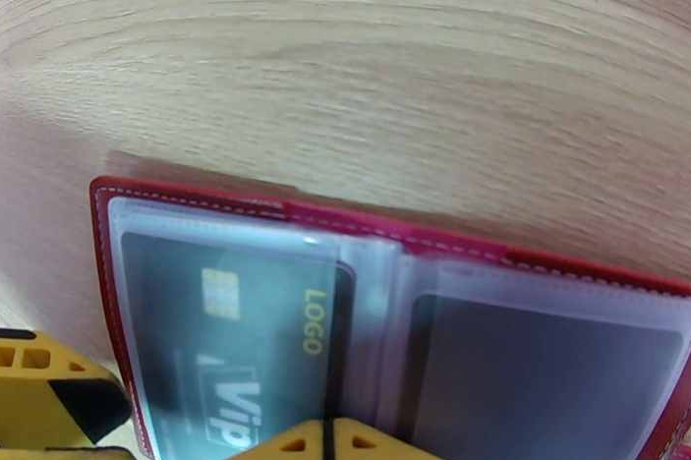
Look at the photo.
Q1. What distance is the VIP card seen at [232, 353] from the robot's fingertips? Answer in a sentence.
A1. The gap between the jaw tips and the VIP card seen at [232, 353] is about 3.1 cm.

